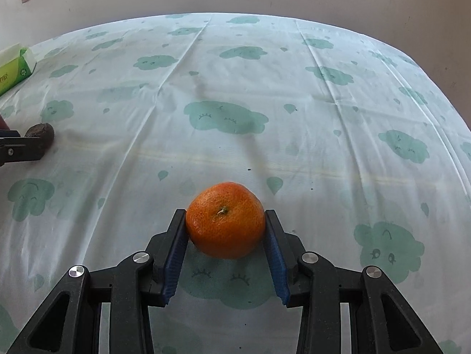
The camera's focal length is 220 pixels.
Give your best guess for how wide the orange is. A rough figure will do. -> 4 centimeters
